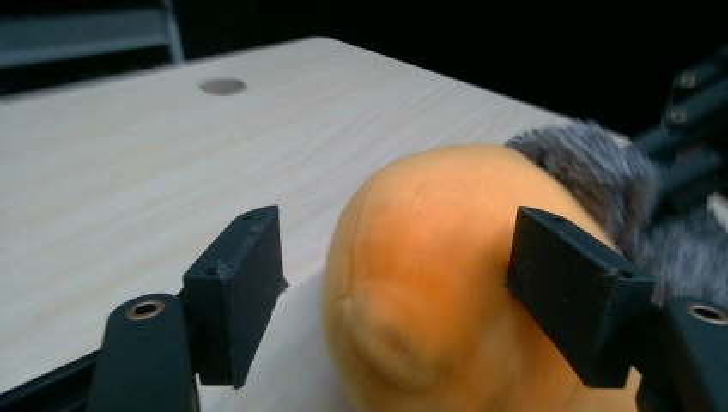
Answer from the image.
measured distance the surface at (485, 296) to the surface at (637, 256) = 91 mm
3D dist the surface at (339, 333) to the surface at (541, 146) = 108 mm
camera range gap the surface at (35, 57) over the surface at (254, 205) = 1256 mm
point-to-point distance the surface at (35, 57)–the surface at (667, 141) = 2091 mm
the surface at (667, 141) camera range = 149 mm
